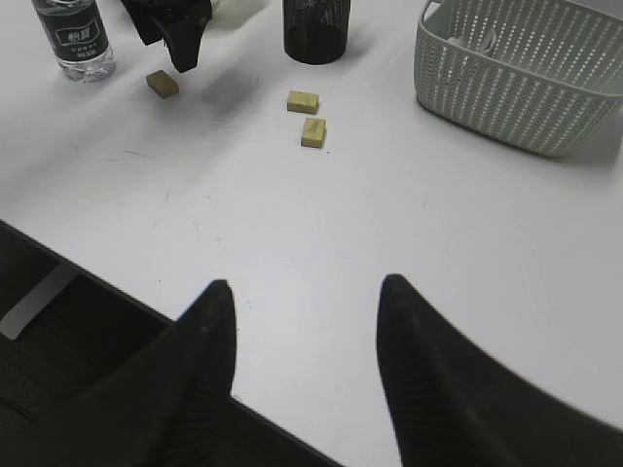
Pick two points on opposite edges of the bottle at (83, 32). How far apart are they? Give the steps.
Physical span ≈ 5.5 cm
Opposite edges: (51, 45), (102, 26)
Span in pixels = √((102 − 51)² + (45 − 26)²) = 54 px
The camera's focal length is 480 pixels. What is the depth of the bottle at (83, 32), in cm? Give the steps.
Depth = focal length × physical span / span in pixels = 480 × 5.5 / 54 = 48.9 cm
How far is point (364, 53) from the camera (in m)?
0.58
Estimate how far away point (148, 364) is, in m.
0.08
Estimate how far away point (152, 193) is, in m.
0.44
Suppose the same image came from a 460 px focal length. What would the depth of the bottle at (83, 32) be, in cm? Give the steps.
Depth = focal length × physical span / span in pixels = 460 × 5.5 / 54 = 46.9 cm
